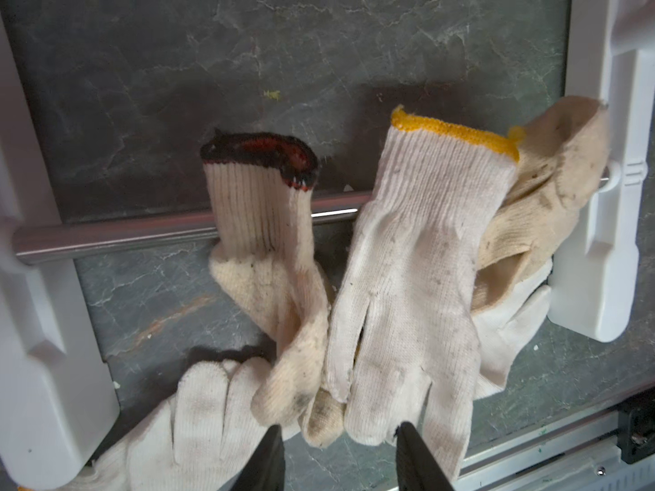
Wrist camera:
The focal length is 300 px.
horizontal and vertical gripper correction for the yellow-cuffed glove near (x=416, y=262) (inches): right 1.6, up 0.6
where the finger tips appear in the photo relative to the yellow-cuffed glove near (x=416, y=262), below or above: below
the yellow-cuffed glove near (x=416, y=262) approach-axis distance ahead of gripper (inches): 3.4
